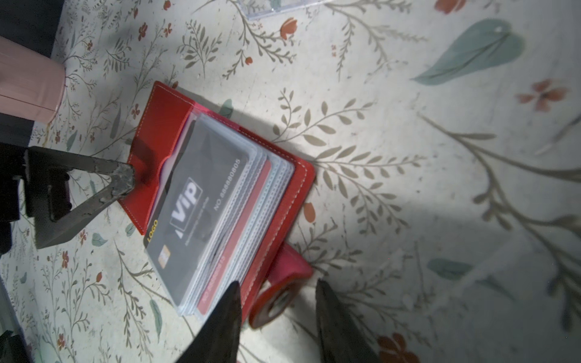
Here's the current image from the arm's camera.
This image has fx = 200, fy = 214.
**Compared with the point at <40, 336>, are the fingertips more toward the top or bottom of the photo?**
top

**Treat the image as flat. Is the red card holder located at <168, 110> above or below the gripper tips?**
above

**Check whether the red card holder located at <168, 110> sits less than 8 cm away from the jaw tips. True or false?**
false

